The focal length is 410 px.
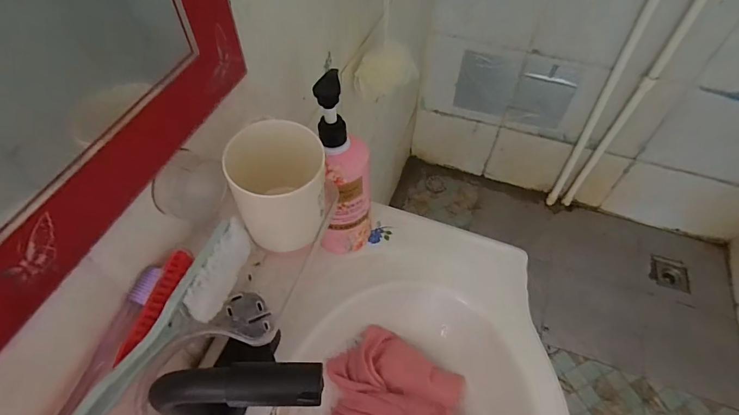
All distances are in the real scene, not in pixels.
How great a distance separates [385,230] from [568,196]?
1174 millimetres

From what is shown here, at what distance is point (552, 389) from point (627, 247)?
48.13 inches

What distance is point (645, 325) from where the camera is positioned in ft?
4.358

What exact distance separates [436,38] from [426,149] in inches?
17.84

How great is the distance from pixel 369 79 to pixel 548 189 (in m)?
1.113

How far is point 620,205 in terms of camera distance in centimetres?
153.5

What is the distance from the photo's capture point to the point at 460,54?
4.273ft

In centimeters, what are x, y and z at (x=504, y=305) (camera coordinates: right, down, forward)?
(17.1, 12.4, 52.3)

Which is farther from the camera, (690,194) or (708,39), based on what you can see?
(690,194)

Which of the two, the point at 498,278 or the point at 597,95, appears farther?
the point at 597,95

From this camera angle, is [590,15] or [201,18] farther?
[590,15]

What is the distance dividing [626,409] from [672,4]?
107.6 cm

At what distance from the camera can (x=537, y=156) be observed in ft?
4.870

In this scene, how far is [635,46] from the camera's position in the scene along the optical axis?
1.083 m

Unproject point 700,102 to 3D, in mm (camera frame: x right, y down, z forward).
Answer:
(926, -293, 1160)

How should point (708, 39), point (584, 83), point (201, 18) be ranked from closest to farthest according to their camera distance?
point (201, 18) → point (708, 39) → point (584, 83)

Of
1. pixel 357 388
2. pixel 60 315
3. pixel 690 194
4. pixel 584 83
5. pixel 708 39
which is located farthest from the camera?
pixel 690 194

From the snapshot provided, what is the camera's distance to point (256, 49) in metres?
0.429

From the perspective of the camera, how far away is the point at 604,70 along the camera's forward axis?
1.167 meters

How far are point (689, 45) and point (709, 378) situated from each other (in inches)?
37.92

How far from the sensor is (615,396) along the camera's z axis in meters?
1.195

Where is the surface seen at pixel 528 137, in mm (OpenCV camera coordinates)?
(557, -247, 1450)

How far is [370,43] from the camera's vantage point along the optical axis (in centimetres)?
72.5
